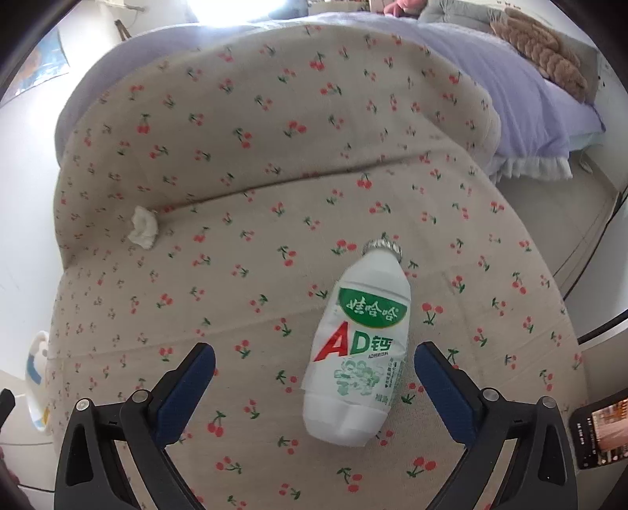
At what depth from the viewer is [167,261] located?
19.2 centimetres

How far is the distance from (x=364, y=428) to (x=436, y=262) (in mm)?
120

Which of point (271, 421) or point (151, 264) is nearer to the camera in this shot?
point (271, 421)

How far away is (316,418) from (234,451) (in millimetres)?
71

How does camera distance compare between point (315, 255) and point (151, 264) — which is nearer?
point (315, 255)

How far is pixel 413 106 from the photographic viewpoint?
20.1 centimetres

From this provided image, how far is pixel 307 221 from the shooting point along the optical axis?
0.189 meters

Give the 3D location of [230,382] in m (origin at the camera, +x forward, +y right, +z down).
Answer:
(0.138, -0.055, 0.068)

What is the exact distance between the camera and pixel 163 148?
0.493ft

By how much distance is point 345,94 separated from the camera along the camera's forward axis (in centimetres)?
16.0

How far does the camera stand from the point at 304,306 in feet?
0.512

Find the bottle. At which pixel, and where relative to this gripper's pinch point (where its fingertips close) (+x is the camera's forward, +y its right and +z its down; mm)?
(359,353), offset (-20, 20, 0)

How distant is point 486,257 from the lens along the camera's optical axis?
152 millimetres

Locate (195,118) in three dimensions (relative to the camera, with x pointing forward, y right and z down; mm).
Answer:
(142, -94, -122)

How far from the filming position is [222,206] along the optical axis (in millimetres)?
204

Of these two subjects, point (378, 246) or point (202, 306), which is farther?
point (202, 306)

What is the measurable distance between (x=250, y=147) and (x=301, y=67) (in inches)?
3.21

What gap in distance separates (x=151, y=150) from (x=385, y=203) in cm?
20.4
